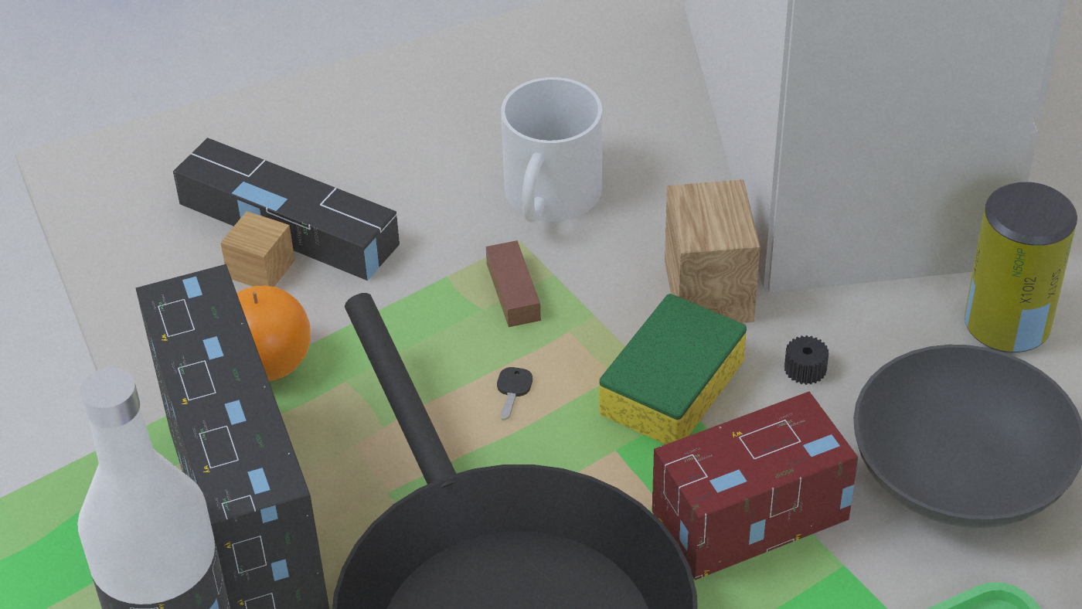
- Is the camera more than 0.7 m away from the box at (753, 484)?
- Yes
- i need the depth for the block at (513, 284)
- That's 1.54 m.
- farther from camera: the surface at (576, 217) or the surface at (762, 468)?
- The surface at (576, 217) lies farther out.
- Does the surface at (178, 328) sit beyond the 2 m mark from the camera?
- No
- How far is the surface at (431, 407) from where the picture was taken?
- Maybe 1.48 m.
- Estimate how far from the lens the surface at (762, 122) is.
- I'd estimate 1.49 m.
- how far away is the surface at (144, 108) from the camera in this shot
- Approximately 3.04 m.
